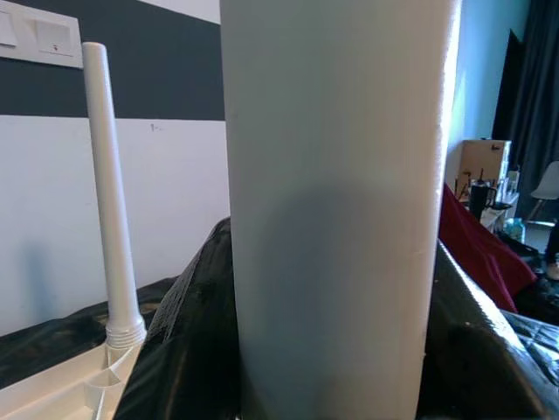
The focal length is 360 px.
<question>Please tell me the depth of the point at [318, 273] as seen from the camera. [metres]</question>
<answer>0.054 metres or so.</answer>
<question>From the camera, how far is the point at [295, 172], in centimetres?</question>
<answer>The depth is 5.5 centimetres.</answer>
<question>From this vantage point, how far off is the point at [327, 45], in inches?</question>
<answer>Estimated at 2.1 inches.</answer>
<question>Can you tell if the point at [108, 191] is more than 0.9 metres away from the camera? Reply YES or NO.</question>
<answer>NO.</answer>
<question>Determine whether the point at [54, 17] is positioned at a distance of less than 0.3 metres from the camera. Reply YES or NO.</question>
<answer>NO.</answer>
